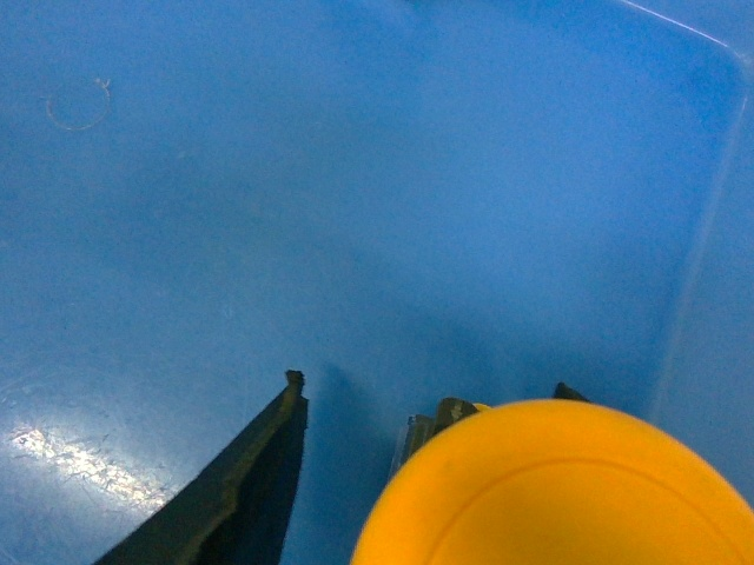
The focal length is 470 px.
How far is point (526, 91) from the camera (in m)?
0.13
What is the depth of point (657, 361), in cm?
11.6
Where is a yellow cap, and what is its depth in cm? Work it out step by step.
Pixel: (535, 482)
Edge pixels: (390, 482), (727, 482)
Size in the image = 727 - 390 = 337 px
True size ~ 4.3 cm
Depth = focal length * true size / size in the image = 470 * 4.3 / 337 = 6.0 cm
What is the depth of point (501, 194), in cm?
12.4
